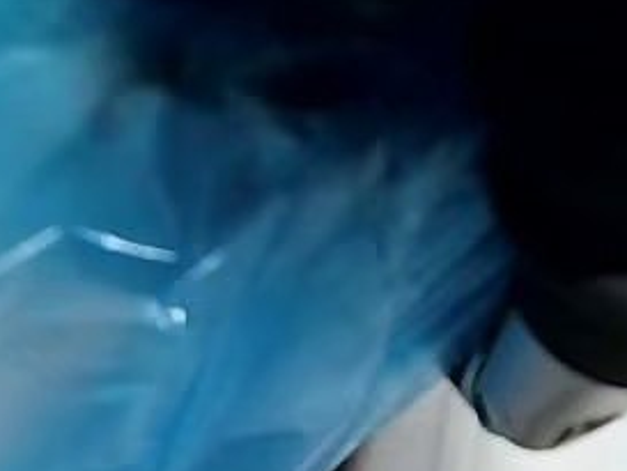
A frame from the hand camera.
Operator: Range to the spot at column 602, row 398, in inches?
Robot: Around 3.0in
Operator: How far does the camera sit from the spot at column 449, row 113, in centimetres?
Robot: Around 8.3cm
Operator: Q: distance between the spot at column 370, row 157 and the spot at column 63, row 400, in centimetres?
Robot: Around 5.7cm
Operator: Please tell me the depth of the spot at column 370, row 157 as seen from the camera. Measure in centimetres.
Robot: Around 9.0cm
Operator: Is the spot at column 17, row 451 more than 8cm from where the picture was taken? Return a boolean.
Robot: True
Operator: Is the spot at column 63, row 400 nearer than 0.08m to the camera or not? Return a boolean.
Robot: False
